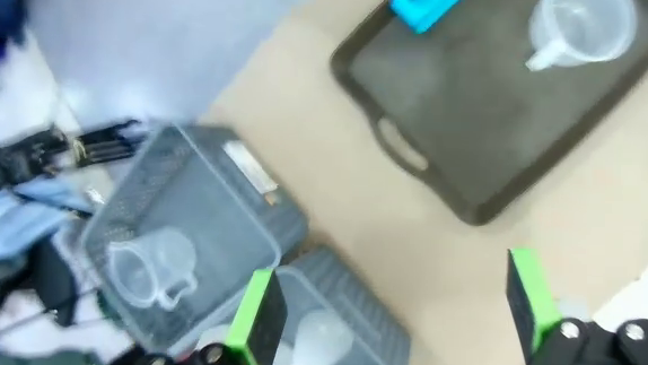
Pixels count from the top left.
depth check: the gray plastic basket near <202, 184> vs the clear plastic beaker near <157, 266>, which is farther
the gray plastic basket
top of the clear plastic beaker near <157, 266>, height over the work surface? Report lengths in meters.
0.122 m
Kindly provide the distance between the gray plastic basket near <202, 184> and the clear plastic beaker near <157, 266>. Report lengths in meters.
0.144 m
